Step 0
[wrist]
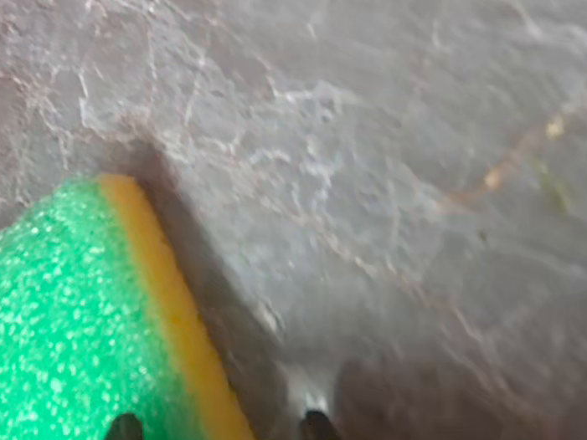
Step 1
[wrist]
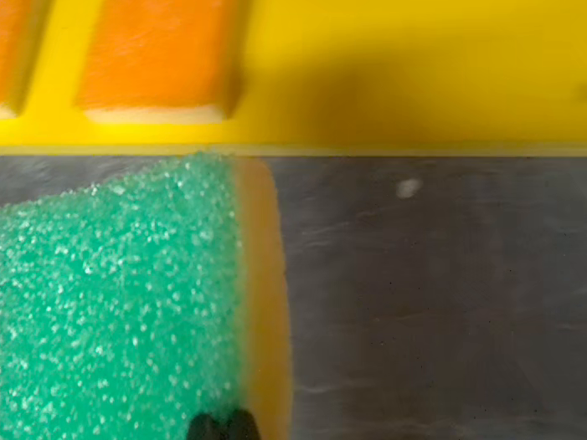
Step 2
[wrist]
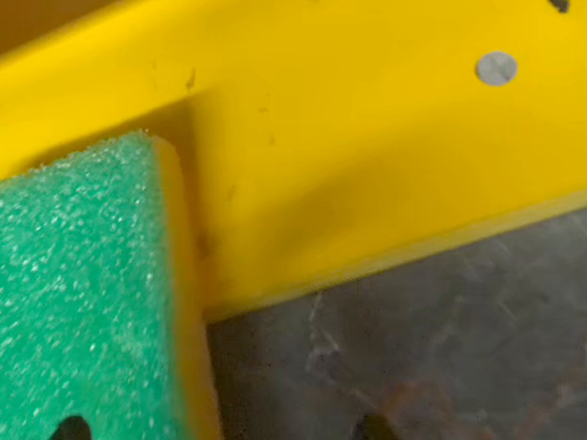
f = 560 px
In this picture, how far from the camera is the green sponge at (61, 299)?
14.0 centimetres

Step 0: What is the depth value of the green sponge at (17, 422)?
10.1 centimetres

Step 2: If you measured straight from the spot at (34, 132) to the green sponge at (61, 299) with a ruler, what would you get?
7.6 centimetres

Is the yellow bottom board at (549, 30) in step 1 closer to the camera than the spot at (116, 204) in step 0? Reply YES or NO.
NO

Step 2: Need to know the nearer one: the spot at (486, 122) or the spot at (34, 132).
the spot at (486, 122)

